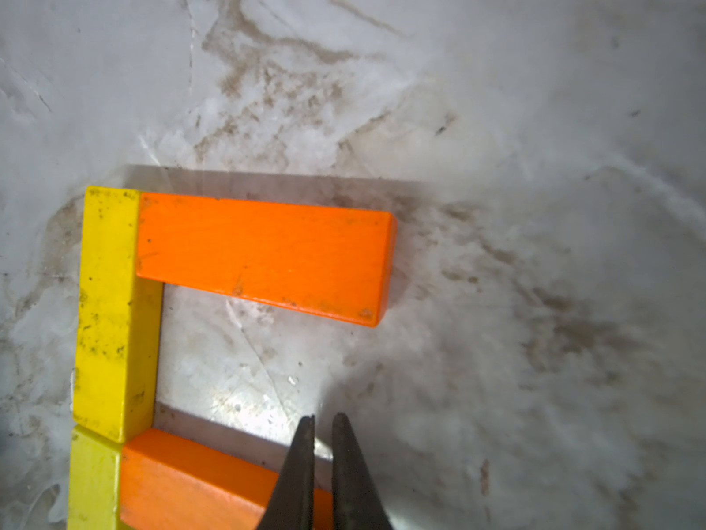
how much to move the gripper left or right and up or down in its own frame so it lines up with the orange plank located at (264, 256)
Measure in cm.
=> 1.9 centimetres to the left / 5.0 centimetres up
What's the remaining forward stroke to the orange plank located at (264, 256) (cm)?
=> Approximately 1.8 centimetres
